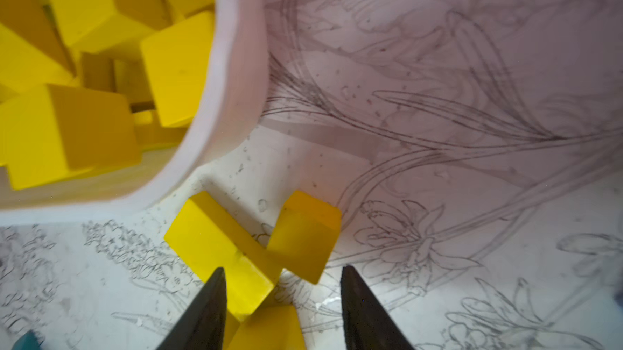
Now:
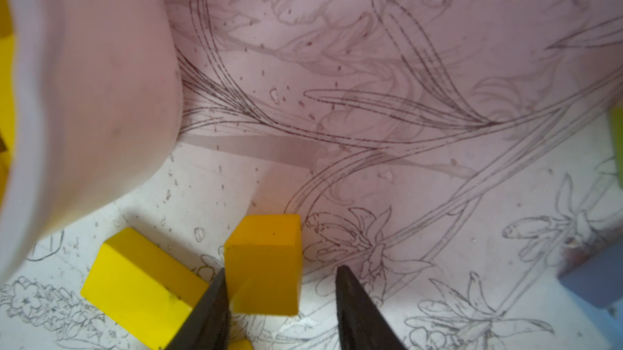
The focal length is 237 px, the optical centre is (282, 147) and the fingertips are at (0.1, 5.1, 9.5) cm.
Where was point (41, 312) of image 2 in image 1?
[122, 252]
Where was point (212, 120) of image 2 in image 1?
[287, 108]
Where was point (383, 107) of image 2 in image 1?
[446, 112]
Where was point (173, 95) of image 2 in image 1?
[264, 83]
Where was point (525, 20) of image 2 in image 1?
[601, 43]
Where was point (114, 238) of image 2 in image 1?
[194, 197]
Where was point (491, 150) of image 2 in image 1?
[553, 163]
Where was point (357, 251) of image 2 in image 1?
[406, 241]
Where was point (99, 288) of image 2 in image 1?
[180, 236]
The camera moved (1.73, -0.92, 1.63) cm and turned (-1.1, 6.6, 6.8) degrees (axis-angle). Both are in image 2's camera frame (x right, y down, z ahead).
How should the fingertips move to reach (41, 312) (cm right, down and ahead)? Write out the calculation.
Same point in image 1: (122, 252)
Lens distortion: small
With the camera's turn undone = (122, 252) rotated by (1.1, -6.6, -6.8) degrees = (96, 277)
Disparity in x = 96 - 41 = 55 px
Pixels from centre = 96 - 282 = -186 px
Depth = (focal length * move right - pixels from centre * move ahead) / disparity = (237 * 1.73 - (-186) * 1.63) / 55 = (410.01 - (-303.18)) / 55 = 713.19 / 55 = 13.0 cm
Right of the camera ≈ -13.2 cm
Down from the camera ≈ 8.5 cm
Offset = (right, down, depth) - fingertips = (-13.2, 8.5, 13.0) - (0.1, 5.1, 9.5) = (-13.3, 3.4, 3.5) cm
Between the fingers? no
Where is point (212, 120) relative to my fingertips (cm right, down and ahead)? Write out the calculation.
Same point in image 1: (287, 108)
Lens distortion: small
With the camera's turn undone = (287, 108) rotated by (1.1, -6.6, -6.8) degrees = (255, 104)
Disparity in x = 255 - 212 = 43 px
Pixels from centre = 255 - 282 = -27 px
Depth = (focal length * move right - pixels from centre * move ahead) / disparity = (237 * 1.73 - (-27) * 1.63) / 43 = (410.01 - (-44.01)) / 43 = 454.02 / 43 = 10.6 cm
Right of the camera = (x - centre x) * depth / focal length = (212 - 282) * 10.6 / 237 = -3.1 cm
Down from the camera = (y - centre y) * depth / focal length = (120 - 147) * 10.6 / 237 = -1.2 cm
Offset = (right, down, depth) - fingertips = (-3.1, -1.2, 10.6) - (0.1, 5.1, 9.5) = (-3.2, -6.3, 1.1) cm
Between the fingers? no
